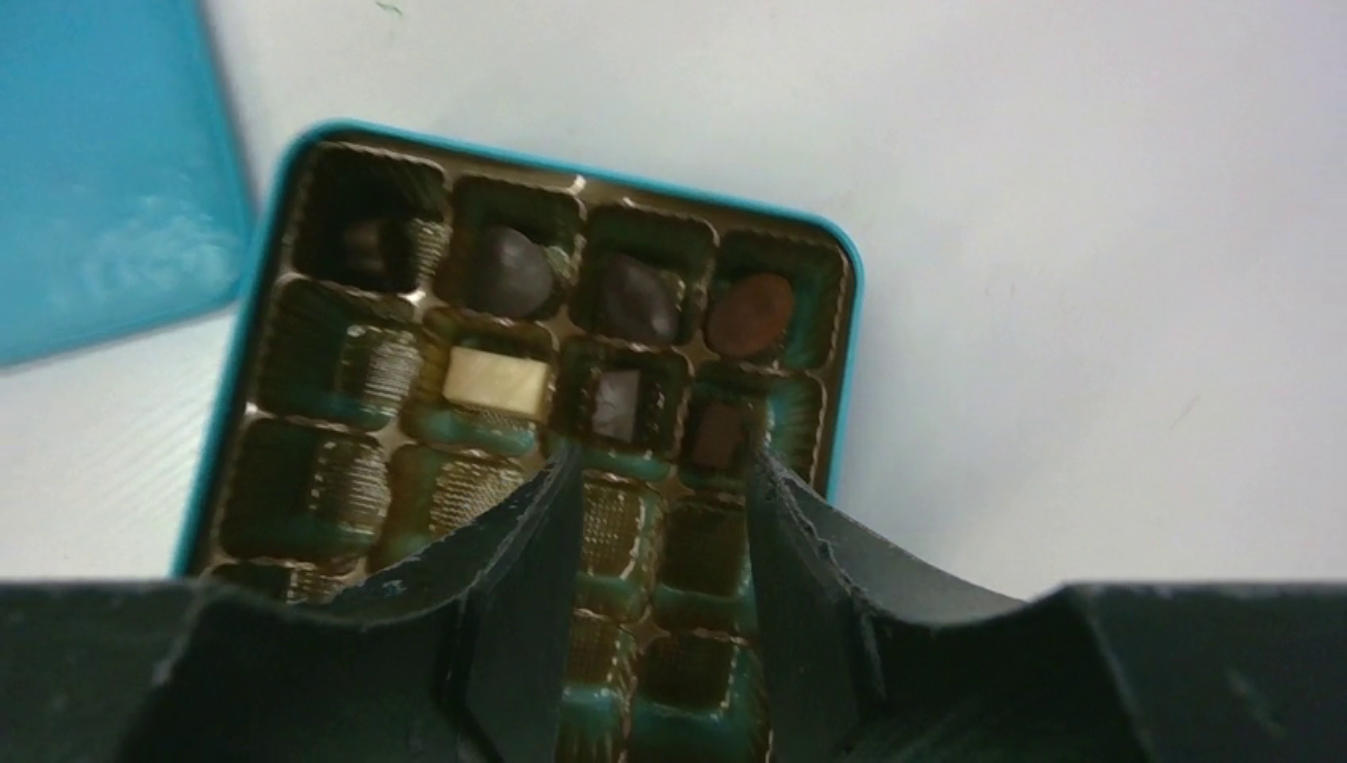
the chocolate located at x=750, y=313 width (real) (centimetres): 2.3
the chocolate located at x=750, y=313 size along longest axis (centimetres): 3.2
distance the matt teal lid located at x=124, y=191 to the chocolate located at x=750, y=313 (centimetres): 23.3
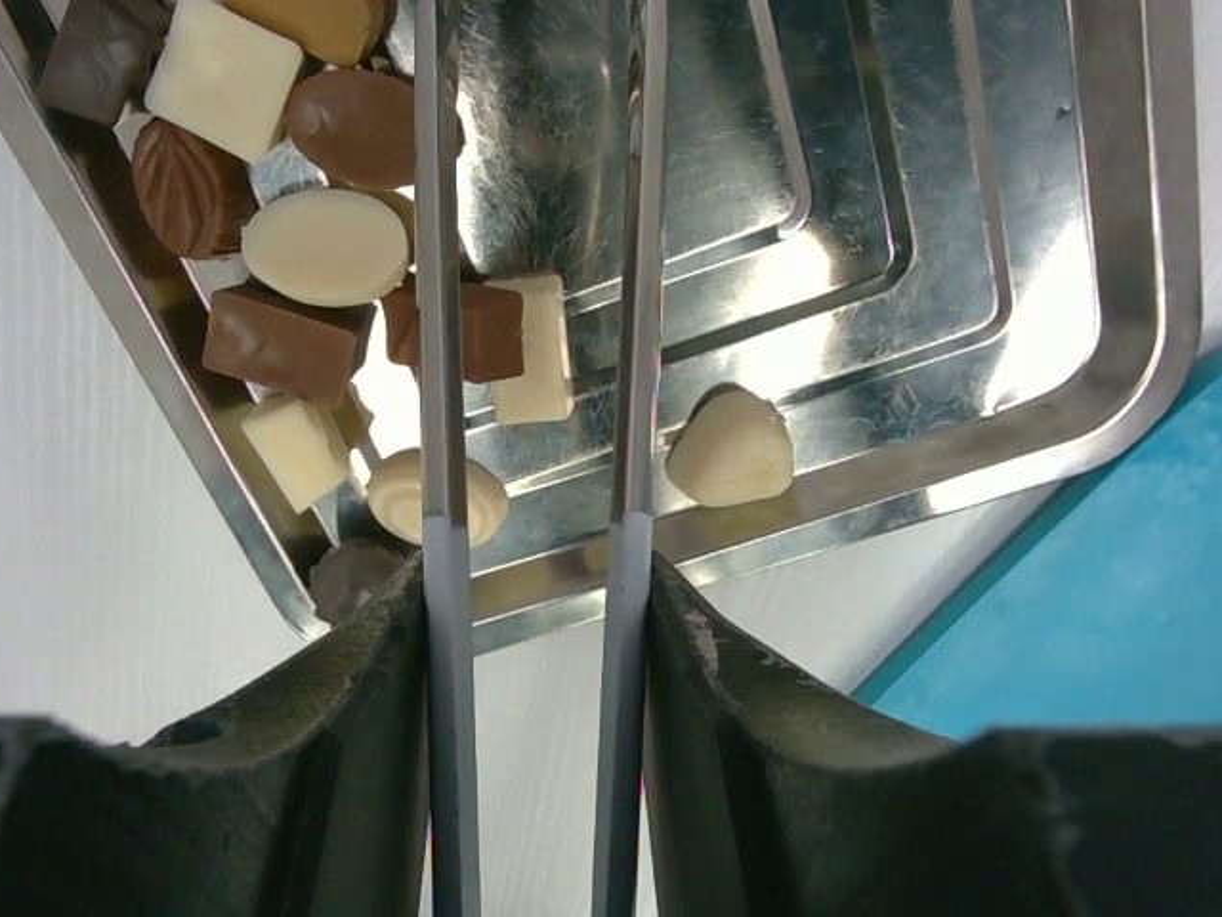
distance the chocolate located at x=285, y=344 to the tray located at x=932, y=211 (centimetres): 16.3
